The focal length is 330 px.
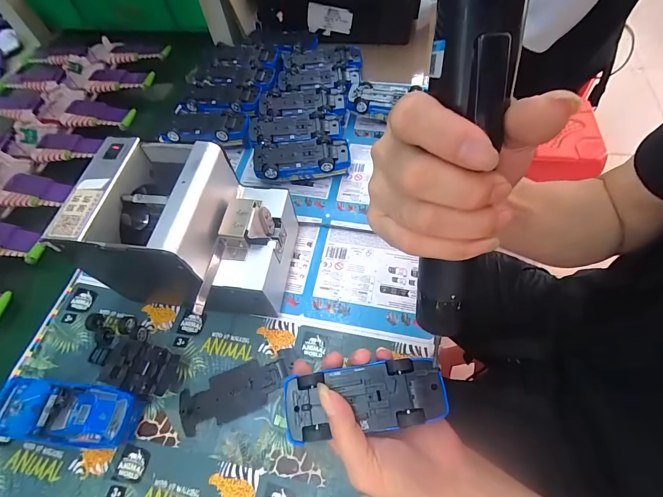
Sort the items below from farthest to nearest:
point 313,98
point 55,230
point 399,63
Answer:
point 399,63 → point 313,98 → point 55,230

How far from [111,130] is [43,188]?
0.137 meters

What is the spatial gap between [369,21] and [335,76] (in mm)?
162

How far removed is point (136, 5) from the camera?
0.705 metres

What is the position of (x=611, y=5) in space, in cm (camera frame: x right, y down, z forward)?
(45.2, -39.3, 54.0)

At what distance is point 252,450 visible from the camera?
1.039ft

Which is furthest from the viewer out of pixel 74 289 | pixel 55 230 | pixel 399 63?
pixel 399 63

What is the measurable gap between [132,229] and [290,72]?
1.165 ft

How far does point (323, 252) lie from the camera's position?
0.417 metres

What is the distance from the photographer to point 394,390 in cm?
27.0

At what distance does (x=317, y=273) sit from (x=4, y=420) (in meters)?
0.335

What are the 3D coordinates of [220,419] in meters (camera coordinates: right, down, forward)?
(-0.109, 0.169, 0.330)

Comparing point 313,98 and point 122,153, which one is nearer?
point 122,153

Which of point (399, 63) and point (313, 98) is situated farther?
point (399, 63)

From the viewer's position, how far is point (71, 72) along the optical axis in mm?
614

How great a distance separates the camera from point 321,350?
35.8 cm

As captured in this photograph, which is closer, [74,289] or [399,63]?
[74,289]

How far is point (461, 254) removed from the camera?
0.180 metres

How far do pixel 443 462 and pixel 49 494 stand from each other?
356mm

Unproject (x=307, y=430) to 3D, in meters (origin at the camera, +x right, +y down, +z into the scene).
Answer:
(-0.019, 0.143, 0.262)

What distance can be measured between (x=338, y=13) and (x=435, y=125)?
568 millimetres

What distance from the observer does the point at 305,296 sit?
1.283 feet

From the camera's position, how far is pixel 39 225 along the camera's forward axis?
1.572ft
